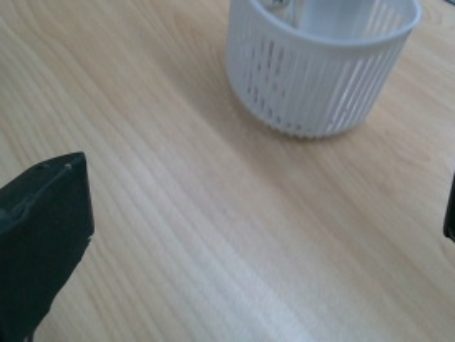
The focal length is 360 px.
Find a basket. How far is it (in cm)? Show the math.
Pixel: (308, 78)
Edges: (228, 32), (396, 59)
Size in the image = sqrt((396 - 228)^2 + (59 - 32)^2) = 170 px
Actual size: about 10.5 cm
Distance from the camera = focal length * actual size / size in the image = 360 * 10.5 / 170 = 22.2 cm
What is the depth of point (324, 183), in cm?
24.0
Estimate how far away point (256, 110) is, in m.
0.255
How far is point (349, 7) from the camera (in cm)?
18.9
